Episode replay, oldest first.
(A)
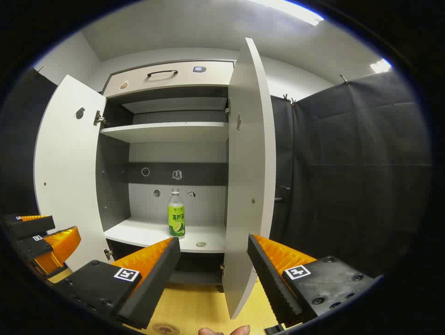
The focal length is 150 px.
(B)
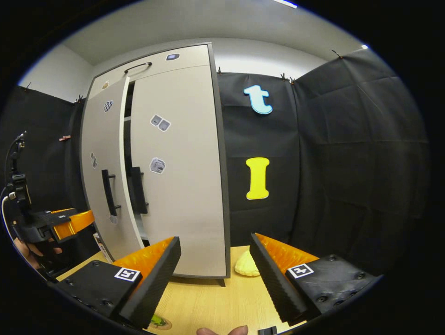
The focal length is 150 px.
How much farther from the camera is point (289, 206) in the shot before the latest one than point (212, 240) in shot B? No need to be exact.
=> 73 cm.
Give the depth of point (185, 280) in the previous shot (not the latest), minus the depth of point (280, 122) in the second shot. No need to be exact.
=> -60 cm.
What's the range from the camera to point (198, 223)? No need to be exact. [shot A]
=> 71 cm.
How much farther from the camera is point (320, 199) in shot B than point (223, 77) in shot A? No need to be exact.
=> 38 cm.
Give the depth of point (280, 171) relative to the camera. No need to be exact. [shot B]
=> 105 cm.
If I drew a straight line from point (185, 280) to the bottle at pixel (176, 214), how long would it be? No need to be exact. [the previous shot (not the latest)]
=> 36 cm.
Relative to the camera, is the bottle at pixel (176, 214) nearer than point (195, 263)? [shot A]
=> Yes.
